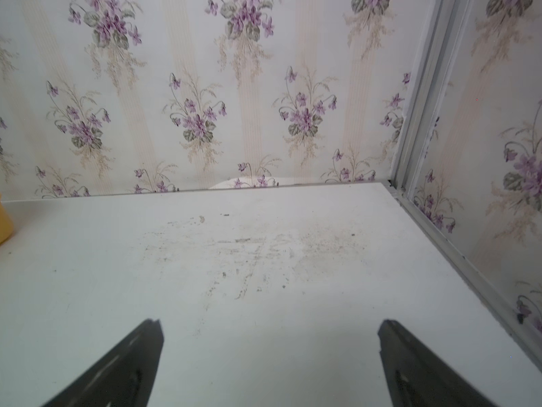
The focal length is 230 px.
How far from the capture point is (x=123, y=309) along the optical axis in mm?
261

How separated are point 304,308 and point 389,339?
182mm

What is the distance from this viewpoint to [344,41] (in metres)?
0.424

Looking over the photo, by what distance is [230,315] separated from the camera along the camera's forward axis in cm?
25.6

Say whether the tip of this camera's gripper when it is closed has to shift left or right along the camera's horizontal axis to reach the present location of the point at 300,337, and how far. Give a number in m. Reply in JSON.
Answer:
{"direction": "right", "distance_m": 0.033}

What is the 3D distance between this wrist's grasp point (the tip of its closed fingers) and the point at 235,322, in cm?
17.3

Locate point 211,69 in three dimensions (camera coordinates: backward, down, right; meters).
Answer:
(-0.437, -0.243, -0.117)

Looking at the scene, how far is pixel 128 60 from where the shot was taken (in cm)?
41.9

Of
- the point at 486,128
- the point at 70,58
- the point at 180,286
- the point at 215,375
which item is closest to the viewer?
the point at 215,375

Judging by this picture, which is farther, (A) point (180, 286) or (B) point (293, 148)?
(B) point (293, 148)

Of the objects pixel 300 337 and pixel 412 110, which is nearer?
pixel 300 337

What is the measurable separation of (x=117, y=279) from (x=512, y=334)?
18.01 inches

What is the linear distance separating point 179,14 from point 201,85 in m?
0.108

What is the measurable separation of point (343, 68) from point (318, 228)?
0.296 m

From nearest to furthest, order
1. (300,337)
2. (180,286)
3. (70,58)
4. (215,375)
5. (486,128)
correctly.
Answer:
(215,375) → (300,337) → (180,286) → (486,128) → (70,58)

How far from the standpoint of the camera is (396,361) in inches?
3.37

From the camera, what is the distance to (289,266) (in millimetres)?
314

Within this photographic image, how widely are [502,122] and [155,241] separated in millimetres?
527

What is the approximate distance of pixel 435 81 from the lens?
428 mm

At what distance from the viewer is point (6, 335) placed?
9.27 inches

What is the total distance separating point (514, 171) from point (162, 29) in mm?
582

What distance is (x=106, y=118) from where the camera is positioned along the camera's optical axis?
1.528 feet

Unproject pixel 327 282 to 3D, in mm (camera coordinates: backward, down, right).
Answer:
(-291, 92, 70)

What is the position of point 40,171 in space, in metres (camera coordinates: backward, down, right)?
(-0.504, -0.070, -0.533)

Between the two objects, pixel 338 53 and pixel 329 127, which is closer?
pixel 338 53

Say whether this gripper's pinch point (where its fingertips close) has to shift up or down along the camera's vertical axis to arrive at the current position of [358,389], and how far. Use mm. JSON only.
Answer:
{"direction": "down", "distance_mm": 99}

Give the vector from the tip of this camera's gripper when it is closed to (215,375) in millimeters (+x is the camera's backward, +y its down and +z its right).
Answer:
(-113, 97, -48)
